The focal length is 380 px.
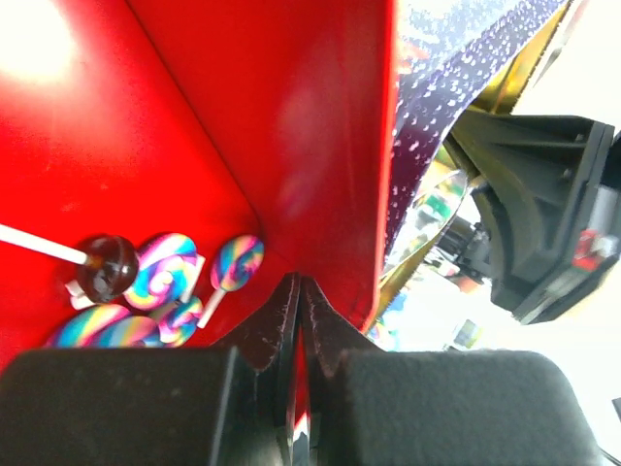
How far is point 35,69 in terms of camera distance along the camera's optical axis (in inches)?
2.75

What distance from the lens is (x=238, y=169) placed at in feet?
0.415

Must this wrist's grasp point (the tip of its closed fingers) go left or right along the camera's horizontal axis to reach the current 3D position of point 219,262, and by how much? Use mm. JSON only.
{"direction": "left", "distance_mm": 32}

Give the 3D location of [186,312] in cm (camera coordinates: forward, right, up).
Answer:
(14.5, -4.4, -2.9)

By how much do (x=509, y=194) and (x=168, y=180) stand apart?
16.8cm

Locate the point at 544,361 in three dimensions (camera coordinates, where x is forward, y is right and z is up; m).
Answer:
(0.034, 0.022, -0.011)

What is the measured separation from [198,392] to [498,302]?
8.24 inches

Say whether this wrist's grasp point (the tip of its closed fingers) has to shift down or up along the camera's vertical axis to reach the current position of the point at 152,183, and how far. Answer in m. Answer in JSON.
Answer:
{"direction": "up", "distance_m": 0.033}

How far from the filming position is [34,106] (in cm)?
7.3

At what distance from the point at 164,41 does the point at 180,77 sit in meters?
0.011

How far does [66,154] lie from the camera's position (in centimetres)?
8.4

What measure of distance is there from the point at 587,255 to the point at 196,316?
0.164 metres

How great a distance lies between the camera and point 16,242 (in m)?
0.085

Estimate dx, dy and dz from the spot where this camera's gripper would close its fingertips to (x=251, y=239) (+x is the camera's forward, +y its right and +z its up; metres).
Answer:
(0.012, -0.020, 0.017)

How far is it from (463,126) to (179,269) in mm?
183

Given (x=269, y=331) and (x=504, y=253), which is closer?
(x=269, y=331)

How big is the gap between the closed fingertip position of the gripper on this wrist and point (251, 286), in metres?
0.033

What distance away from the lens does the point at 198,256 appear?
0.140 metres

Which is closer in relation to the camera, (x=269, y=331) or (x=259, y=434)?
(x=259, y=434)

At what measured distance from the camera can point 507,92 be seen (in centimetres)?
30.8

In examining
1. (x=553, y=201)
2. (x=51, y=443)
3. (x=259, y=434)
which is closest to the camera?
(x=51, y=443)

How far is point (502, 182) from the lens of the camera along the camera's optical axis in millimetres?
200

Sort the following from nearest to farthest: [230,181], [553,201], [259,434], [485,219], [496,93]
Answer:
1. [259,434]
2. [230,181]
3. [553,201]
4. [485,219]
5. [496,93]

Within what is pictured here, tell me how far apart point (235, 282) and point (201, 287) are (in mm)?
15

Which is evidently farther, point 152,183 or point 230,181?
point 230,181

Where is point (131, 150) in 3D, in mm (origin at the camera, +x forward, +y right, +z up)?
(97, -44, 22)

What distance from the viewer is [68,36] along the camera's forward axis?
7.1cm
